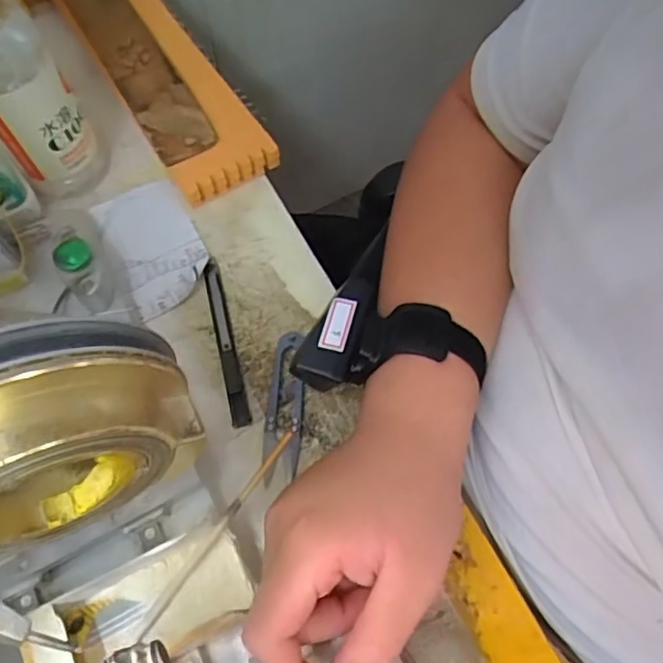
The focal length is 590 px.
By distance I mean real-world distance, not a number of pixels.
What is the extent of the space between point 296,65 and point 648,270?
2.097ft

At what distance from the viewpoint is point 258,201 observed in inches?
17.95

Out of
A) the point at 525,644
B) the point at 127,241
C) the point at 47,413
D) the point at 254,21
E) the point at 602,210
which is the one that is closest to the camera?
the point at 47,413

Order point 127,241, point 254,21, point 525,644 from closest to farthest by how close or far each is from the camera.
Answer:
point 525,644 < point 127,241 < point 254,21

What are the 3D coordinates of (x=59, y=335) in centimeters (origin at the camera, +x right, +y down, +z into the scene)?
(-9.3, 0.1, 20.2)

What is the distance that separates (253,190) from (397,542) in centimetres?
29.1

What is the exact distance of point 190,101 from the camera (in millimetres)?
447

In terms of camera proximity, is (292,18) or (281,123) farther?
(281,123)

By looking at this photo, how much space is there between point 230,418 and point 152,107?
24.4cm

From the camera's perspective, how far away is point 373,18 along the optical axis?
77.5 cm

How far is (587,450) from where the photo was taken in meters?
0.322

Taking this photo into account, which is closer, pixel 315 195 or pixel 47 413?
pixel 47 413

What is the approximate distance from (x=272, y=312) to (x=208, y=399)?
7.6 cm

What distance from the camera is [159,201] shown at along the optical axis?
451 mm

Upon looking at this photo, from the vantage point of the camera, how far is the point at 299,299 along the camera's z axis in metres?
0.419

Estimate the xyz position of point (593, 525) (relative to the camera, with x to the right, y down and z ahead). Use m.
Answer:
(0.143, 0.105, 0.323)

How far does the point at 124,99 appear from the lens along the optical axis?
0.460 meters

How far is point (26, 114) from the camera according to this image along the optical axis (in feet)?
1.253

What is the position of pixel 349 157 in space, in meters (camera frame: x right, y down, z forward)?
(0.030, -0.286, 0.974)

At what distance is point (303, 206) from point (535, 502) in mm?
761

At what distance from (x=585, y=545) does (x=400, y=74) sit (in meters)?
0.754

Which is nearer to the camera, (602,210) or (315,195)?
(602,210)

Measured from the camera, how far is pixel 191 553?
0.319 m
